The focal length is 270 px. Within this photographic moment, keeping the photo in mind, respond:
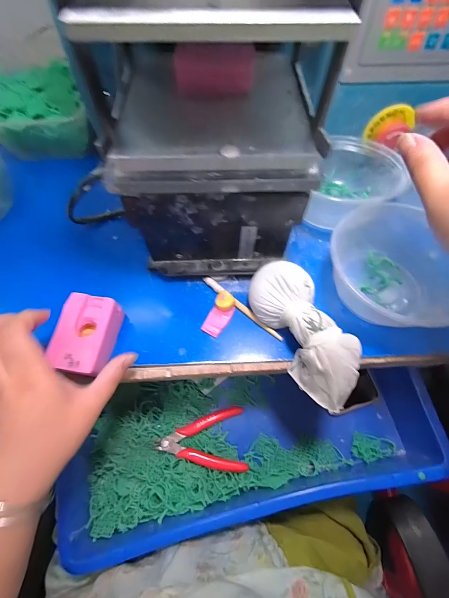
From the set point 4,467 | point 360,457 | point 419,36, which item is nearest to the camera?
point 4,467

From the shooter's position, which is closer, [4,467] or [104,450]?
[4,467]

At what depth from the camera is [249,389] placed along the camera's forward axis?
1.265 feet

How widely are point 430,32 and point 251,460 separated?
51.0 cm

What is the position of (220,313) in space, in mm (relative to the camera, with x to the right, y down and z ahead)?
(-4, 16, 283)

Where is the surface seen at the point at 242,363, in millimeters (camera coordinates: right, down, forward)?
(18, 64, 266)

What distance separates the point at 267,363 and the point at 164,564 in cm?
23.6

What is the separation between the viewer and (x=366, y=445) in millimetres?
349

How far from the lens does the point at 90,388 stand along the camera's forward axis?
0.216m

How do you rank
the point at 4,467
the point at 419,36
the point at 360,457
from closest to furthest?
the point at 4,467 < the point at 419,36 < the point at 360,457

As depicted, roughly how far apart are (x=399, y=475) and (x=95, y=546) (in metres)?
0.336

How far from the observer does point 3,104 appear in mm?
378

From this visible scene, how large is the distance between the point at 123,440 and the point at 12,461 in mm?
183

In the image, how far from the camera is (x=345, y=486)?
28.7 cm

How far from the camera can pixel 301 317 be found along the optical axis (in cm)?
23.9

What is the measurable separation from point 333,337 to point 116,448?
307 millimetres

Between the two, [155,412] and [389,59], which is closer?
[389,59]

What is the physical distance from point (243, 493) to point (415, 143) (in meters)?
0.392

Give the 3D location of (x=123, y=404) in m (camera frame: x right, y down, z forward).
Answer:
(-0.139, 0.145, 0.367)

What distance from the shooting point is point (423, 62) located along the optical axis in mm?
282

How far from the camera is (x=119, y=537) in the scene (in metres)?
0.301

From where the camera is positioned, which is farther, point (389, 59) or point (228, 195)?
point (389, 59)

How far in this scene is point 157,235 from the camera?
0.267 m
